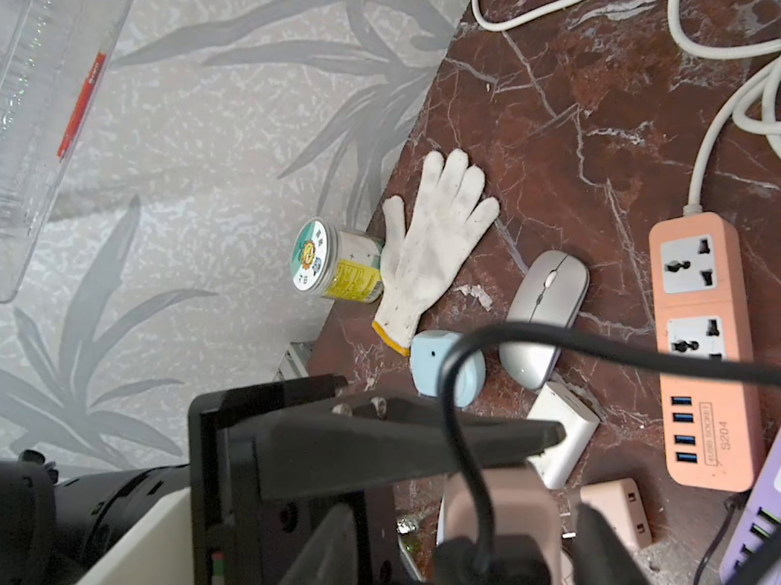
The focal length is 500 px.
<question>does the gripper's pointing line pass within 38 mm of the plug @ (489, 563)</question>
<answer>Yes</answer>
